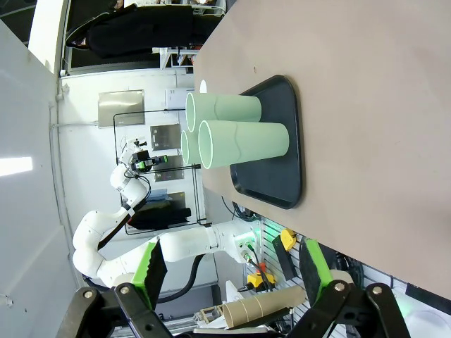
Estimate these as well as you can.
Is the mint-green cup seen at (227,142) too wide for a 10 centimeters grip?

no

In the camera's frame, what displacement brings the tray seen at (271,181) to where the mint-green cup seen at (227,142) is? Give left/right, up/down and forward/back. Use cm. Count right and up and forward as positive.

(-9.7, +6.7, -13.5)

